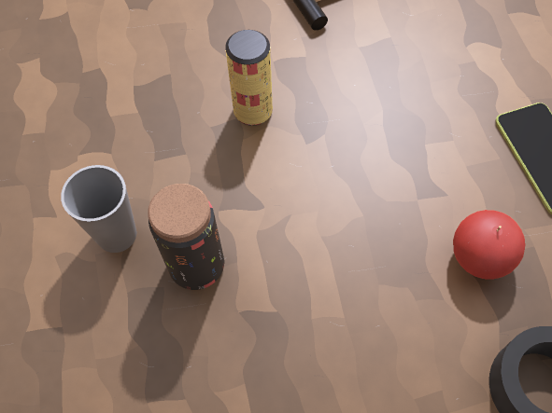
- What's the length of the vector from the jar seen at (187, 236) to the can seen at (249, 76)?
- 238 millimeters
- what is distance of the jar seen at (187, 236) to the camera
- 658 millimeters
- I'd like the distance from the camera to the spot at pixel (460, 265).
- 766 millimeters
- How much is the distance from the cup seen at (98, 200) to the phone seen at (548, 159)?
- 570 millimeters
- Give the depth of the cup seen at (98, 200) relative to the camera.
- 790 millimeters
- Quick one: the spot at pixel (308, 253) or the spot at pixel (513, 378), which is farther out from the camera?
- the spot at pixel (308, 253)
